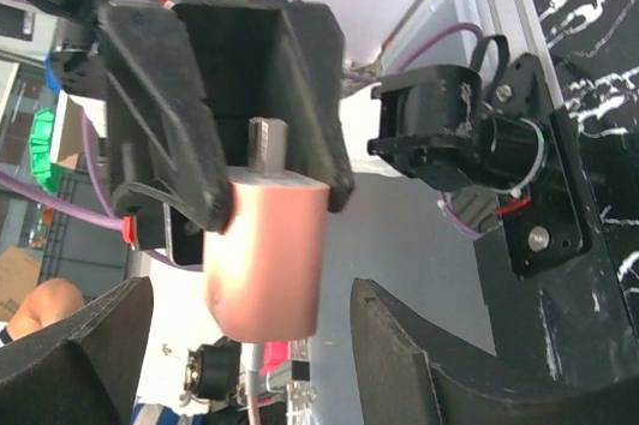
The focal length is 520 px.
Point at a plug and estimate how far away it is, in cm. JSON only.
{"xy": [269, 251], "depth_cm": 12.8}
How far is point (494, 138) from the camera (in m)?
0.400
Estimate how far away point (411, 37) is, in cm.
67.8
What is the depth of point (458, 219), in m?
0.522
